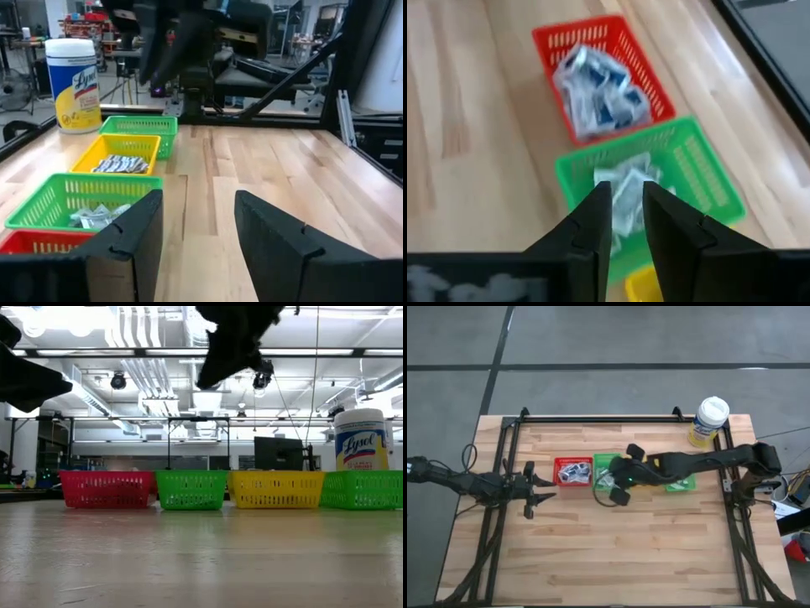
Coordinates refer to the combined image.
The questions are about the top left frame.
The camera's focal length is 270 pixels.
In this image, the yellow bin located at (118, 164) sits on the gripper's left.
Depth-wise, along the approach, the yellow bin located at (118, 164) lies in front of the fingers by 36cm.
